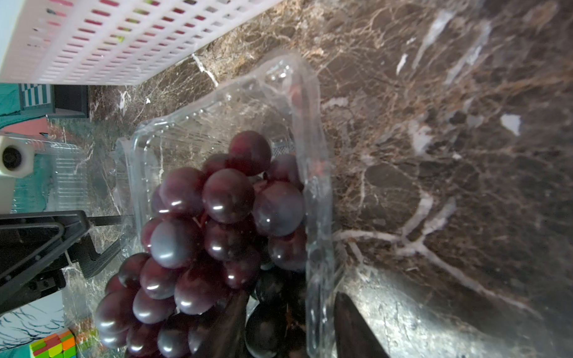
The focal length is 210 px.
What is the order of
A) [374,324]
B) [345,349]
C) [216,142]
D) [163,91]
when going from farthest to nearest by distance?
[163,91] → [216,142] → [374,324] → [345,349]

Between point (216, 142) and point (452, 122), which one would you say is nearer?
point (452, 122)

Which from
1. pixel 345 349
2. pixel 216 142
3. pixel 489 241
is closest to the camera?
pixel 345 349

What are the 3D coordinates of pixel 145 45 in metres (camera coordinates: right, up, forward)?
(-0.097, 0.085, 0.147)

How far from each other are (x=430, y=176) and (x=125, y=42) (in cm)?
19.3

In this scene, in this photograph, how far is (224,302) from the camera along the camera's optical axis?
0.333 ft

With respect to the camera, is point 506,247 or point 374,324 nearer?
point 506,247

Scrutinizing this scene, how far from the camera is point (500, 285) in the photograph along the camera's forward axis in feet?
0.29

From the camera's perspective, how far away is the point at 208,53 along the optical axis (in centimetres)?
17.9

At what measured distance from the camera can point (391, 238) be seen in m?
0.11

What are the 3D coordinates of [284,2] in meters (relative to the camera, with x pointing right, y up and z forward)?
(-0.001, 0.105, 0.137)

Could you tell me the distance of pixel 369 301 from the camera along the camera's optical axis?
0.12 m

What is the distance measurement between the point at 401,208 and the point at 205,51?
0.614ft

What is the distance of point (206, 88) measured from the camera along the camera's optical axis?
0.18 metres

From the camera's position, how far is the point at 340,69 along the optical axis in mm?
121

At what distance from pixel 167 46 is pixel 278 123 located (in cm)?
9.9

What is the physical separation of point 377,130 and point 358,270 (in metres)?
0.07

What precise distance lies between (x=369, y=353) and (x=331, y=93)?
0.11 meters

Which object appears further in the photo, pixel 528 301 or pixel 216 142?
pixel 216 142

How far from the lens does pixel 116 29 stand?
122 mm

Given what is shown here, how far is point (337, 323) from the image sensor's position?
7.8cm

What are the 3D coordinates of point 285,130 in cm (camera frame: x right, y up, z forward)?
(-0.1, 3.0, 14.2)

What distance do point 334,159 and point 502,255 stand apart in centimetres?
8.3
